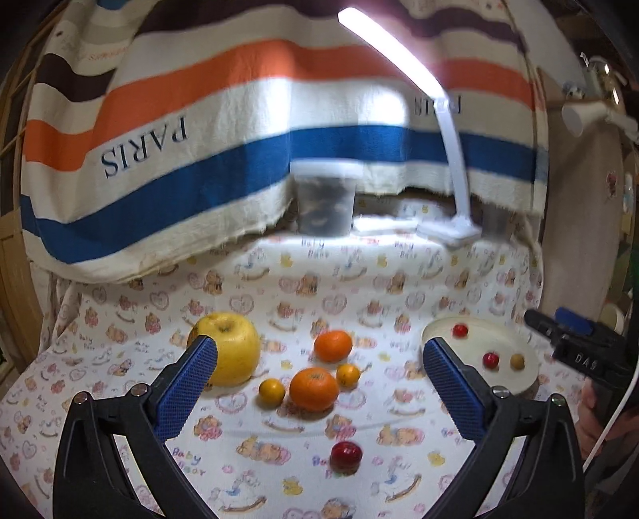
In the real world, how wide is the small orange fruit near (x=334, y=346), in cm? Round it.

It measures about 5cm.

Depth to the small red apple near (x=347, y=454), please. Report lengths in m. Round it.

I'd estimate 0.16m.

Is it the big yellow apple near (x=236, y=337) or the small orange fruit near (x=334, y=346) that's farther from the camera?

The small orange fruit is deeper.

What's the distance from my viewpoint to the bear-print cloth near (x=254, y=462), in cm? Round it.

16cm, roughly.

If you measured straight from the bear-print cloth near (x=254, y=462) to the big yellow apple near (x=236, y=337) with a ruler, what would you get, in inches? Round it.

Looks like 5in.

